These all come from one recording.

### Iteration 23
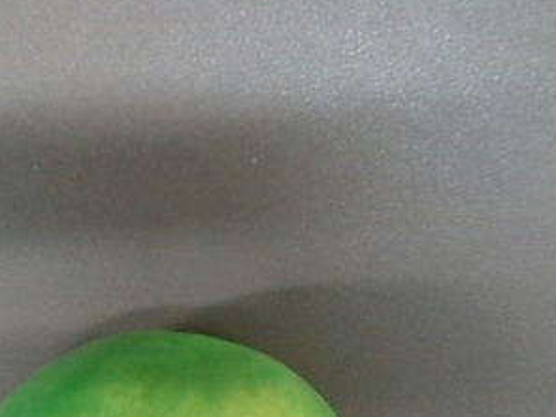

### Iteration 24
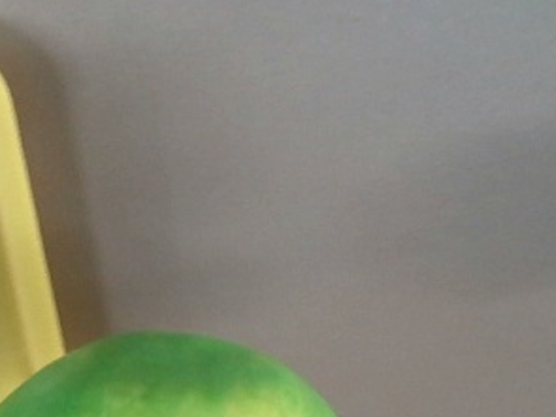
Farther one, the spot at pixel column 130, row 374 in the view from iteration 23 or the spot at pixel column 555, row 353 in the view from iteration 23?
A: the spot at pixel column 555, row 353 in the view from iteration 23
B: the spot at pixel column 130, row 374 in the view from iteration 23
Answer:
A

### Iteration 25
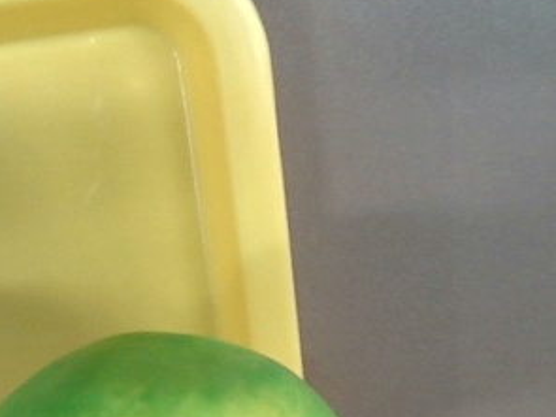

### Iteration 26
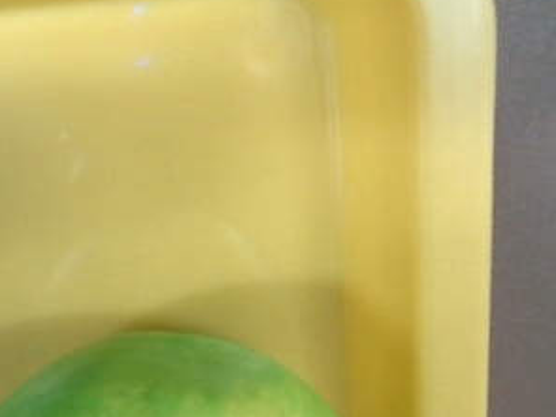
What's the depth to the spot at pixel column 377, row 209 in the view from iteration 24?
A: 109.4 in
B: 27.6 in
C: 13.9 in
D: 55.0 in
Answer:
C
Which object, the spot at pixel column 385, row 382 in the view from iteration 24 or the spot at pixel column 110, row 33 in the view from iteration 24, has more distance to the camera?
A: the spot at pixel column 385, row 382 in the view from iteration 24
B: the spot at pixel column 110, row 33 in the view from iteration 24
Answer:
A
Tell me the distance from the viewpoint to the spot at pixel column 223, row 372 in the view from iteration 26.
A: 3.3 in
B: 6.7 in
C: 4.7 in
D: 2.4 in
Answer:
C
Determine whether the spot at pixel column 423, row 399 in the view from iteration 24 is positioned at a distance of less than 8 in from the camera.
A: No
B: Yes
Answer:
A
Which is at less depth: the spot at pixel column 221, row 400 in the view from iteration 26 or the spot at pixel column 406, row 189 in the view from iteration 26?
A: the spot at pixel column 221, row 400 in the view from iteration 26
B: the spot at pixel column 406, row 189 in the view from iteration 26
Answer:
A
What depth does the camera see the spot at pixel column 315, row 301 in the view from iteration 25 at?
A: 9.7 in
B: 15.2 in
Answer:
A
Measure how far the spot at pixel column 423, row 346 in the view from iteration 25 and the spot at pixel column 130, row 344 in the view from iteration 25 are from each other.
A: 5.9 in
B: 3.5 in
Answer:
A
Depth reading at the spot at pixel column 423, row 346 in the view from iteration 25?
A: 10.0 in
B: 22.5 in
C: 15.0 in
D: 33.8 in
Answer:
A
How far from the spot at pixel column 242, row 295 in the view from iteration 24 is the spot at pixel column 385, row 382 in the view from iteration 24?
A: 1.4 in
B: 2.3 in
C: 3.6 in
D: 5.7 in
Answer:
C
